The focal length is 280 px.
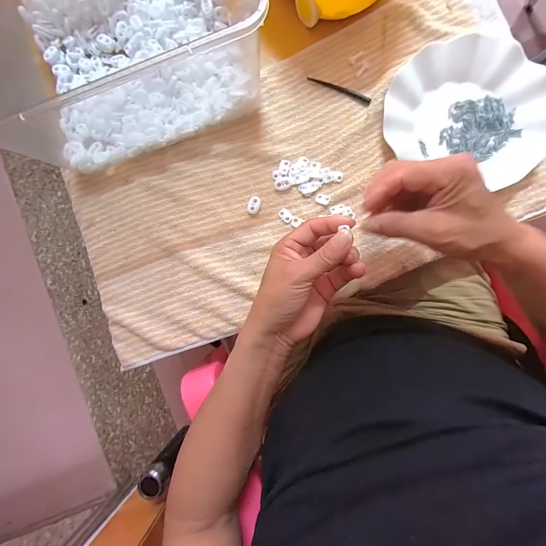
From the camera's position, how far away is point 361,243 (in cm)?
34.8

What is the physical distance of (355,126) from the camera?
354 millimetres

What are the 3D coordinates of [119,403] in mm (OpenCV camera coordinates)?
(-479, 406, 878)

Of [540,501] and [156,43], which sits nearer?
[540,501]

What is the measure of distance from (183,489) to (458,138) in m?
0.495

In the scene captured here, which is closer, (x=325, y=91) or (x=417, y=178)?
(x=417, y=178)

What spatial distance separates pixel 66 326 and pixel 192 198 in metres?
0.823

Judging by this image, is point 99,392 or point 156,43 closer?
point 156,43

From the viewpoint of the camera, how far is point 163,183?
377mm

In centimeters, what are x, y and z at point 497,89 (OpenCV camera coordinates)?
(27.0, -22.1, 33.7)

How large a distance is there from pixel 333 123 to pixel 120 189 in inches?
11.77

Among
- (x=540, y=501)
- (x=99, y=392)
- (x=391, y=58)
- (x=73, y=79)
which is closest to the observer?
(x=540, y=501)

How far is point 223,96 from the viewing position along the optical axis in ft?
1.112

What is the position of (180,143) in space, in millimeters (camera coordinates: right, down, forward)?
(-123, -172, 374)

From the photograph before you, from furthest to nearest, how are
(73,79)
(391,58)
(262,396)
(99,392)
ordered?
(99,392) → (73,79) → (391,58) → (262,396)

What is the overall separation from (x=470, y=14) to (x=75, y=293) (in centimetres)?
113.6

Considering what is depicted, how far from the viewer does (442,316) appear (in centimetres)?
39.3

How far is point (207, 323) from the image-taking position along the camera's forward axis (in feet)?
1.170

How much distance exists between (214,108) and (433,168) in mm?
261

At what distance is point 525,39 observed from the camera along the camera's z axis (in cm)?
87.5

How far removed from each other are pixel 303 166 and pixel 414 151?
134 mm

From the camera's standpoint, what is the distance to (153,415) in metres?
0.858

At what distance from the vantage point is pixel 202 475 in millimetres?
283
